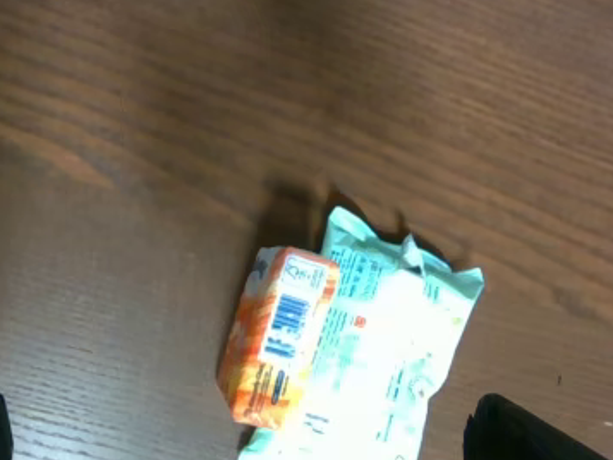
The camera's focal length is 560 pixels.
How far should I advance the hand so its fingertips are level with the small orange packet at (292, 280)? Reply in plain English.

Looks like 12.8 centimeters.

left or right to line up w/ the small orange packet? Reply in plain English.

Right, that's it.

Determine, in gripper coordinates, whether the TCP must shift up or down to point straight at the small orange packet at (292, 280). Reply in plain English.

It's down in the gripper's frame.

